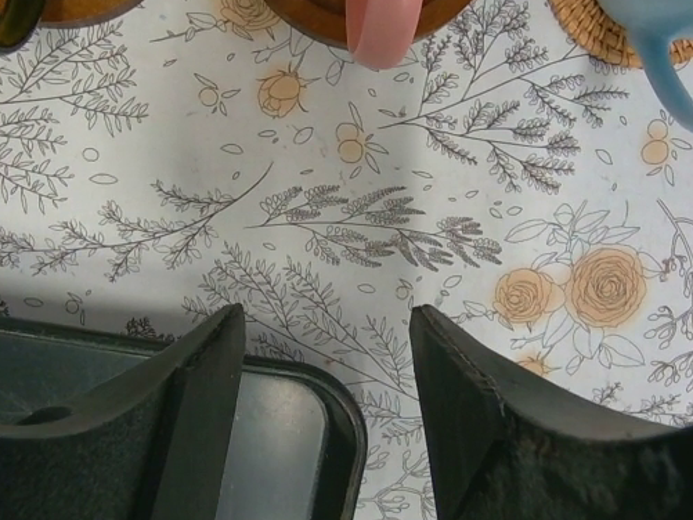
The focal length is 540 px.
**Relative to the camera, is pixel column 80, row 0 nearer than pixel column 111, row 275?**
Yes.

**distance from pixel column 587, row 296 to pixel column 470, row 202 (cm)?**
7.3

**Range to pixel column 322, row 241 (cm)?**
23.9

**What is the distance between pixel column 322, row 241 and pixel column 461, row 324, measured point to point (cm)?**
7.5

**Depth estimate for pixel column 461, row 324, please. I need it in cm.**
25.4

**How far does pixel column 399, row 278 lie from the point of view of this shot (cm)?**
24.6

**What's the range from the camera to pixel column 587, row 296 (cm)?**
25.7

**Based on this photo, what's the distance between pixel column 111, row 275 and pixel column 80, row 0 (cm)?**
11.1

